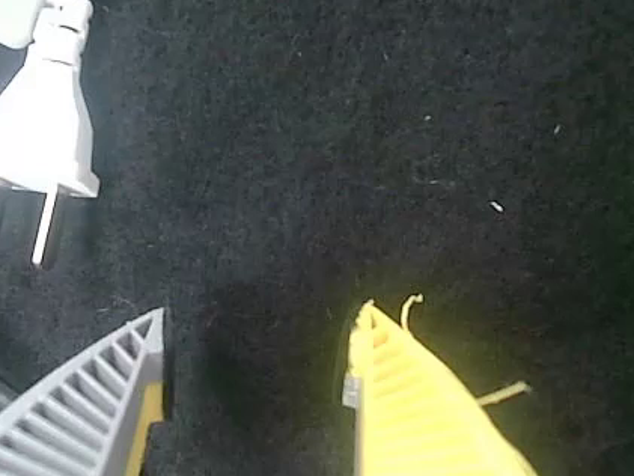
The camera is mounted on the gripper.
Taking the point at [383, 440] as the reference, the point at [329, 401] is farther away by four centimetres.
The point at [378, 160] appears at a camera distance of thirteen centimetres.
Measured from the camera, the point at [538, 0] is thirteen centimetres away.
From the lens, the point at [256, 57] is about thirteen centimetres away.
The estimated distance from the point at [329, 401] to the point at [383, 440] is four centimetres.
